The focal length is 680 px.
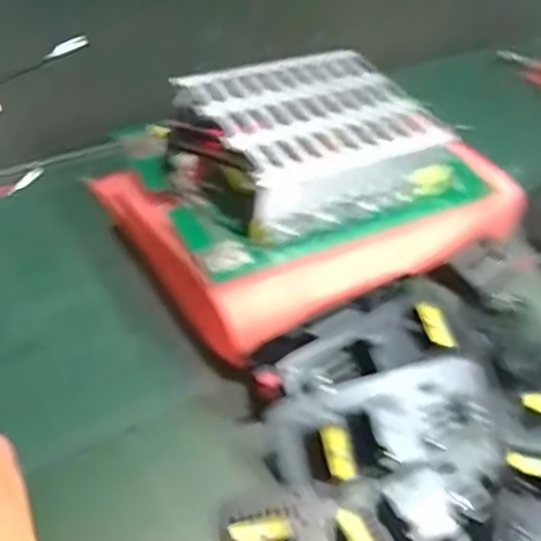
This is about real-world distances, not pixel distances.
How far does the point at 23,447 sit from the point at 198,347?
0.414 feet

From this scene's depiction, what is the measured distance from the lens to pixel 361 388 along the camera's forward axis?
1.377ft

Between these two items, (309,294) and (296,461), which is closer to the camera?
(296,461)

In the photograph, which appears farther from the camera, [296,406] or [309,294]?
[309,294]

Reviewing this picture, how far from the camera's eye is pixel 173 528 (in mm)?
382

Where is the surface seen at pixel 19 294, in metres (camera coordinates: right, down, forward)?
(-0.175, 0.016, 0.481)

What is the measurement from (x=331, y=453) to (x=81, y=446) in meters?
0.16

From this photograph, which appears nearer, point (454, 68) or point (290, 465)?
point (290, 465)

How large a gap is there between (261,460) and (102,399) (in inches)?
4.54

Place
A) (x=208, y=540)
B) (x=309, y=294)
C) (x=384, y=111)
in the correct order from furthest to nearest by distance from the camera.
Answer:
(x=384, y=111) > (x=309, y=294) > (x=208, y=540)

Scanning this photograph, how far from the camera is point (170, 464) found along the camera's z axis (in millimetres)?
416

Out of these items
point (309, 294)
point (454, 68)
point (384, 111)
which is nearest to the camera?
point (309, 294)

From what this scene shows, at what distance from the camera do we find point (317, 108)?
51.1 centimetres

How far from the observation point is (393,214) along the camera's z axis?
509 mm

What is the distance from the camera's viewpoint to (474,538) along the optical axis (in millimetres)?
388

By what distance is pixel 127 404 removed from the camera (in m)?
0.45

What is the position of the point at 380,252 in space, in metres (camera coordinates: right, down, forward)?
(0.082, -0.013, 0.505)

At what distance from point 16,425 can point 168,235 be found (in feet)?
0.52

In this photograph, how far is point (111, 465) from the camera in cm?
42.0

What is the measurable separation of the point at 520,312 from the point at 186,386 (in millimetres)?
248

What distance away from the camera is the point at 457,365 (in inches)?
17.57

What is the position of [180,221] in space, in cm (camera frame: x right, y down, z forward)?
(-6.3, -3.5, 48.4)

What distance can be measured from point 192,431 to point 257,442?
0.138 feet
